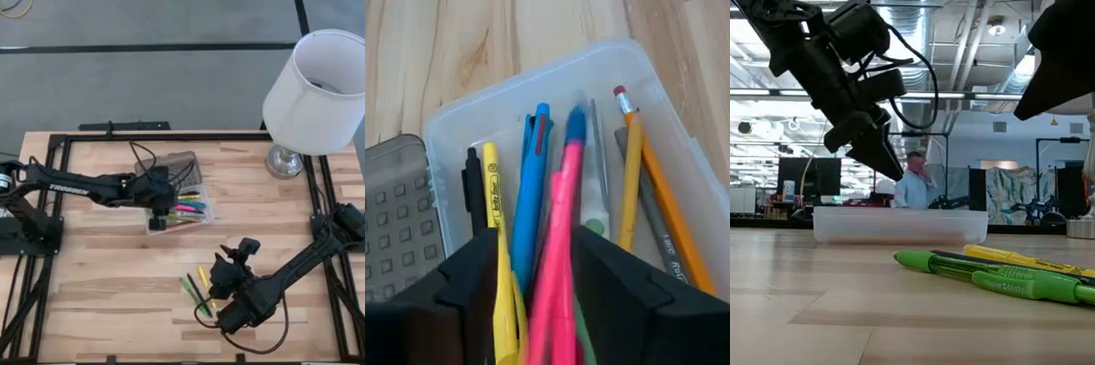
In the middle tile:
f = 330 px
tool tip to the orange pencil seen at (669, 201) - 88 millimetres
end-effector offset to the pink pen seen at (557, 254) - 15 millimetres to the right, 33 millimetres down, 46 millimetres forward
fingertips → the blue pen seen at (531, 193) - 75 millimetres
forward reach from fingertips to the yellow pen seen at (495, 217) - 70 millimetres
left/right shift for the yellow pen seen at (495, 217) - 16 millimetres to the left
